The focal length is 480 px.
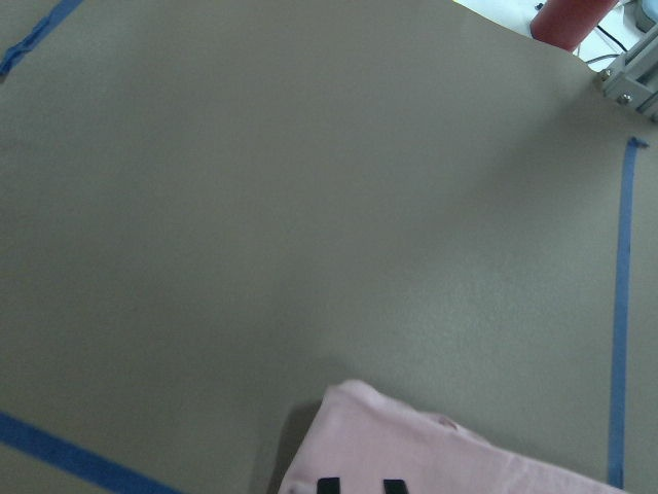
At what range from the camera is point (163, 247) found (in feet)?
0.81

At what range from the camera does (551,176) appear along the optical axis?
343 mm

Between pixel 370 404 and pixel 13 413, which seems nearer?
pixel 13 413

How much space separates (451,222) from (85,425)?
8.89 inches

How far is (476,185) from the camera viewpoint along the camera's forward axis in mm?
321

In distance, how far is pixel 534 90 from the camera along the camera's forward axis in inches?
14.90

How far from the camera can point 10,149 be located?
0.823 ft

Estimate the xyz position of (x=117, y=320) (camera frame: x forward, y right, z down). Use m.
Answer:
(0.227, -0.100, 0.034)

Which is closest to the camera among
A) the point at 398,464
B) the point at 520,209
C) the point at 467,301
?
the point at 398,464

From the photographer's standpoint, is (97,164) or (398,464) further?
(97,164)

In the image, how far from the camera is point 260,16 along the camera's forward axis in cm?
33.8

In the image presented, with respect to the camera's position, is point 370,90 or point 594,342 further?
point 370,90

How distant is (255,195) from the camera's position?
0.903 feet

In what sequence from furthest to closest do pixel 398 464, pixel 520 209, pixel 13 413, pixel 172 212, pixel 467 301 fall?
pixel 520 209 > pixel 467 301 > pixel 172 212 > pixel 398 464 > pixel 13 413

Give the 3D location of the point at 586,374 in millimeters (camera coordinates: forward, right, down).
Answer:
(278, 150, 73)

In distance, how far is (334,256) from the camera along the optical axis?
0.27m

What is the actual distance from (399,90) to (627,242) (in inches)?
7.57

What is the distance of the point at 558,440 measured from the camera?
256mm

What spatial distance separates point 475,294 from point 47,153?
0.822 ft

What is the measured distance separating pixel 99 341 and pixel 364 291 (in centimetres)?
13.4

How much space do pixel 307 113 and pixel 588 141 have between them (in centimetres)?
22.1

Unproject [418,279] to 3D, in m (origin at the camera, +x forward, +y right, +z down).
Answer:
(0.277, 0.052, 0.017)
